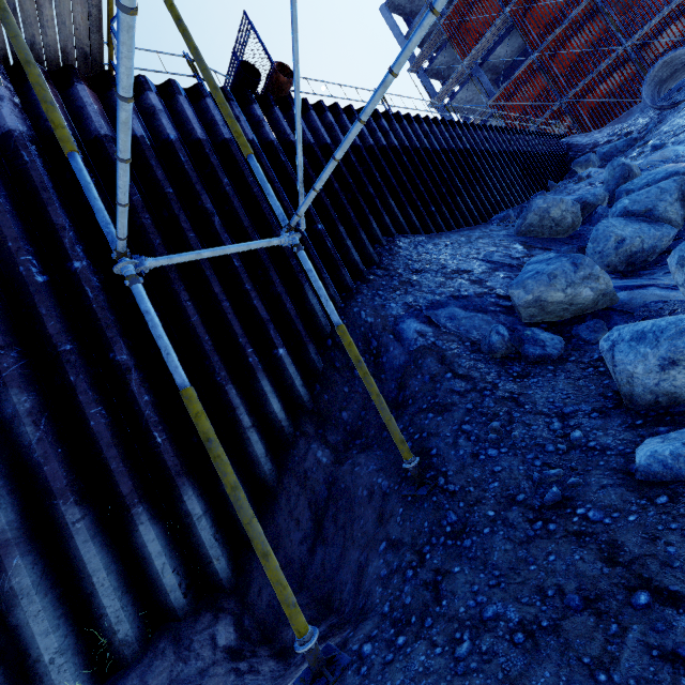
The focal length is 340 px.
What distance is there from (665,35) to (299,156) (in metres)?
34.1

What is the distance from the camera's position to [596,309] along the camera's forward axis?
424 centimetres

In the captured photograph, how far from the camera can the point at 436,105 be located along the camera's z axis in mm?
30891

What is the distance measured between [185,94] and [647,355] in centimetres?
784

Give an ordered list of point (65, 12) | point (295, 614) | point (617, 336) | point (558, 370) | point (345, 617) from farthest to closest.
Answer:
1. point (65, 12)
2. point (558, 370)
3. point (345, 617)
4. point (617, 336)
5. point (295, 614)

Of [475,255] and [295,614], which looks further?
[475,255]

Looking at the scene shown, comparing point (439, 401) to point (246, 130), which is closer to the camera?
point (439, 401)

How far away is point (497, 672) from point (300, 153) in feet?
12.1

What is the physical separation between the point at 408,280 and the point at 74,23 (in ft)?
20.2

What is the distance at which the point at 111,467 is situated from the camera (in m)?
3.79

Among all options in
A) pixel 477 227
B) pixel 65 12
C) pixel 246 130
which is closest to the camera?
pixel 65 12

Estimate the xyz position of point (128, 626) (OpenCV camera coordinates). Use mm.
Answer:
(-2144, 2854, 3439)

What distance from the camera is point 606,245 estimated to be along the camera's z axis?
555 cm

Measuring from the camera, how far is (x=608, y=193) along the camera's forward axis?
8.33 m

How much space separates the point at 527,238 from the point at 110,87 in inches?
323

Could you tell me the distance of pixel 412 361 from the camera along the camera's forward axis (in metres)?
4.89

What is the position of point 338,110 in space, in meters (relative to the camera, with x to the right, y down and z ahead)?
(-0.09, -5.74, 8.48)

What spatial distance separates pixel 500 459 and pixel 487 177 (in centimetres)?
1192

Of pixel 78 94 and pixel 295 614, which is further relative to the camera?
pixel 78 94

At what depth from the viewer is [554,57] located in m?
24.1

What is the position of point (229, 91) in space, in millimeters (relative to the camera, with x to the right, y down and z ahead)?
(-2213, -4918, 6711)

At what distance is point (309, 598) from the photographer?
11.6 feet

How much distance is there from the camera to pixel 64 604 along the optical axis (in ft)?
11.0
